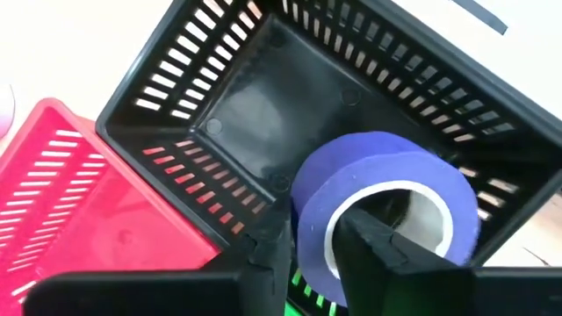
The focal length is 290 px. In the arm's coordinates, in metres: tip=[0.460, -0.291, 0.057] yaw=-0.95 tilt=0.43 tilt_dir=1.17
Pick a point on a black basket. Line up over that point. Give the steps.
Black basket: pixel (262, 96)
Where the gripper would land: (312, 207)
Gap right in the picture: about -0.035 m
Gap up in the picture: about 0.054 m
Picture right, in the arm's axes = (cos(yaw), sin(yaw)) = (cos(-0.95), sin(-0.95)) = (0.582, -0.813)
Picture up, in the arm's axes = (-sin(yaw), cos(yaw)) = (0.813, 0.582)
Move = gap right * picture right + gap up * picture up = -0.035 * (0.582, -0.813) + 0.054 * (0.813, 0.582) = (0.024, 0.060) m
Goal = tip + move = (0.460, -0.291) + (0.024, 0.060) = (0.484, -0.231) m
Distance to move = sqrt(0.024^2 + 0.060^2) = 0.065 m
Lined up to begin with (within 0.02 m)? 0.065 >= 0.02, so no
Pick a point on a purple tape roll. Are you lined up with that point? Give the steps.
Purple tape roll: pixel (385, 167)
Where the gripper would land: (312, 207)
Gap right in the picture: about 0.024 m
Gap up in the picture: about 0.016 m
Picture right, in the arm's axes = (cos(yaw), sin(yaw)) = (cos(-0.95), sin(-0.95)) = (0.582, -0.813)
Picture up, in the arm's axes = (-sin(yaw), cos(yaw)) = (0.813, 0.582)
Move = gap right * picture right + gap up * picture up = 0.024 * (0.582, -0.813) + 0.016 * (0.813, 0.582) = (0.027, -0.010) m
Goal = tip + move = (0.460, -0.291) + (0.027, -0.010) = (0.487, -0.301) m
Distance to move = sqrt(0.027^2 + (-0.010)^2) = 0.029 m
Lined up (within 0.02 m)? 0.029 >= 0.02, so no
